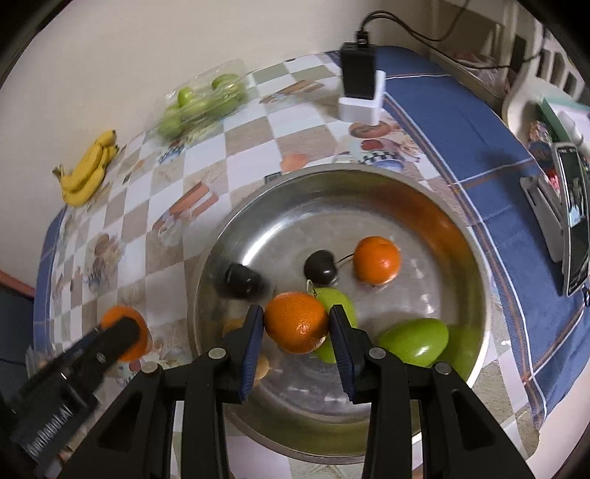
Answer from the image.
Depth check: is the surface at 158,160 in front of the surface at 302,372 from the camera's point of view? Yes or no? Answer: no
distance the surface at 365,285 and the surface at 302,372
Report lengths in mm. No need to be exact. Answer: It's about 86 millimeters.
At what distance from the camera does the surface at 120,245 appear, in mm? No need to be exact. Answer: Around 267 millimeters.
The surface at 365,285 vs the surface at 337,150: is the first one farther from the camera? Yes or no? Answer: no
Give me the depth of the surface at 203,186. Report lengths in mm. No need to be exact. Answer: Maybe 256 millimeters.
How far off is the surface at 183,208 from whoever took this picture, in mm? No need to be exact. Answer: About 252 millimeters.
